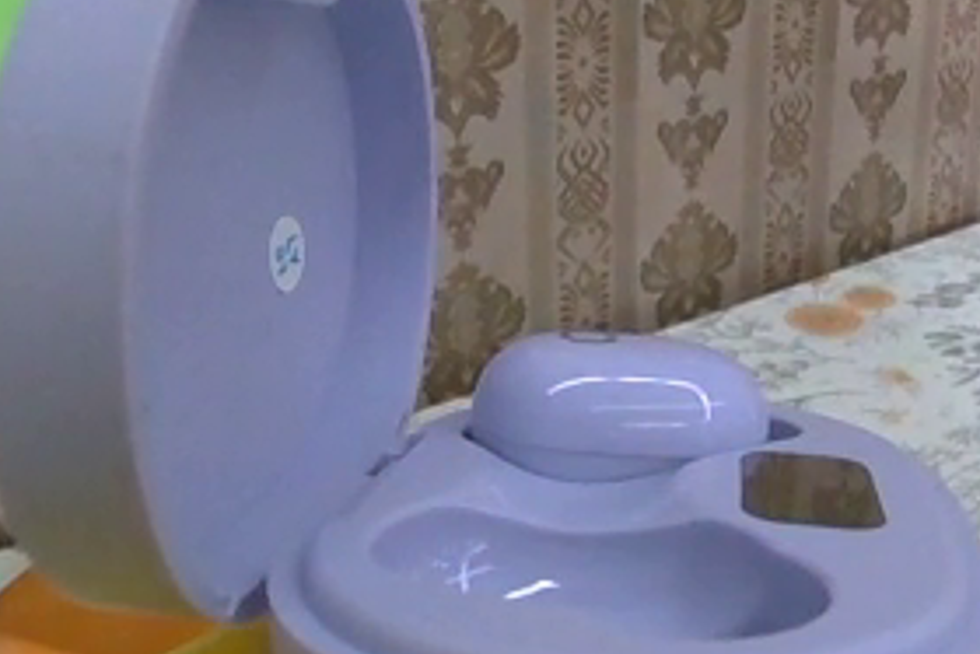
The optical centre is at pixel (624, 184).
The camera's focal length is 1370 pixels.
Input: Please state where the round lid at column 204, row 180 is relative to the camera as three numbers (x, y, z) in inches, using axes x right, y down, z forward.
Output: -1.0, 0.0, 3.1
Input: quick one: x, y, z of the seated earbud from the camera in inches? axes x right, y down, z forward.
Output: -0.1, 0.6, 3.5
